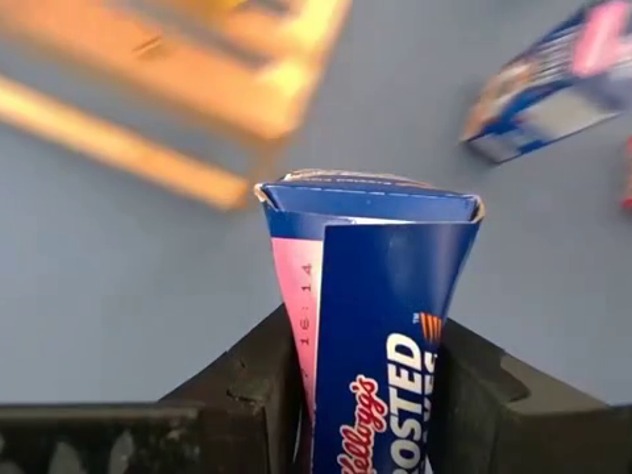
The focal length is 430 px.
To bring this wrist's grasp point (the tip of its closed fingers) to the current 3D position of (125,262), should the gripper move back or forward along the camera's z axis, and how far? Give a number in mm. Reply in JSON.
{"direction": "forward", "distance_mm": 191}

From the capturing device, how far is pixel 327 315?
0.228 ft

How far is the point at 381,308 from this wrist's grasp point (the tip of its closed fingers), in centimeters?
4.2

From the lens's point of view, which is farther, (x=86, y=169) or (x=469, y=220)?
(x=86, y=169)

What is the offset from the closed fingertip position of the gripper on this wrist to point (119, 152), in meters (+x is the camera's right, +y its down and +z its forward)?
(-0.147, -0.079, 0.188)

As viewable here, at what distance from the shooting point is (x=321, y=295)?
0.069 metres

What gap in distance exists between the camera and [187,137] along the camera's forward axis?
12.58 inches

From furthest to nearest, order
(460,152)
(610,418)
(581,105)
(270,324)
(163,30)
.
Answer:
(460,152), (163,30), (581,105), (270,324), (610,418)

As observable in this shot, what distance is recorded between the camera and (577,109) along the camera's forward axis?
28.3 centimetres

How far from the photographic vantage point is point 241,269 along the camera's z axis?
32.0 cm

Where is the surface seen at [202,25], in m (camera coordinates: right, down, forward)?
(-0.090, -0.166, 0.335)

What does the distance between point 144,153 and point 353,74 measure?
183mm

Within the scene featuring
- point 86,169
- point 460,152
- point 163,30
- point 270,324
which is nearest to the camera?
point 270,324

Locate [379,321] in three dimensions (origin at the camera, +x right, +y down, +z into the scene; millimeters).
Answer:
(10, 14, 68)

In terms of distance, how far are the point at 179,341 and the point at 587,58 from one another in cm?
33.0

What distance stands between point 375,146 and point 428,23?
133mm

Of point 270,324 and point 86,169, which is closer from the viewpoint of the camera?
point 270,324

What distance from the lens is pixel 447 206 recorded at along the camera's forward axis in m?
0.068

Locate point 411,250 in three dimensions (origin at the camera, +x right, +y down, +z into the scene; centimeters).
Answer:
(1.5, 0.2, 6.6)

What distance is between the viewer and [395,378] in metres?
0.070

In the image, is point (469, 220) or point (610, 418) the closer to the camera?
point (610, 418)

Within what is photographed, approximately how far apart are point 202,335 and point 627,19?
1.177ft

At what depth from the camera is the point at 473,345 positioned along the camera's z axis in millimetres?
77

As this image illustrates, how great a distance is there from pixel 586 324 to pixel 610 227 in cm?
9.9

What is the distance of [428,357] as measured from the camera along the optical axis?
0.069 meters

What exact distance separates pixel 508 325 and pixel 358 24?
0.961ft

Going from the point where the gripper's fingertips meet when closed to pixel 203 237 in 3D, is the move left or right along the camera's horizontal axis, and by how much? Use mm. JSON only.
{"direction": "left", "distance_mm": 93}
